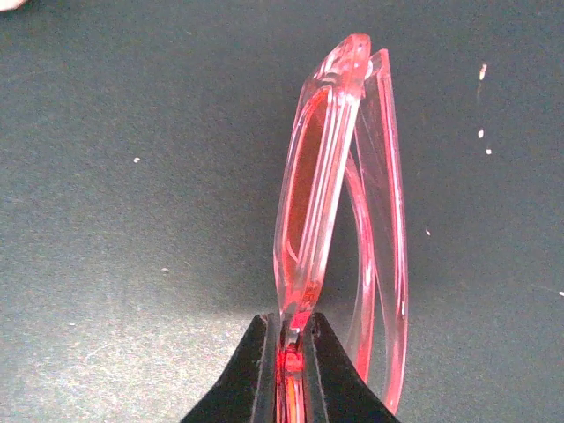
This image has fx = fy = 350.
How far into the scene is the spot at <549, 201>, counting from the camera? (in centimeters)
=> 12.4 centimeters
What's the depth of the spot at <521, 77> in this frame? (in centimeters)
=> 11.9 centimeters
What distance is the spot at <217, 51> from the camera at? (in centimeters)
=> 11.6 centimeters
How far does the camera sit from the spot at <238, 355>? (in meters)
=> 0.068 meters
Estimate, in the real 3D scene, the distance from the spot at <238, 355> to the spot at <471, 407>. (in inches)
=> 4.5 inches
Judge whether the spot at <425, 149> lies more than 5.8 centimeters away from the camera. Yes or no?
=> yes
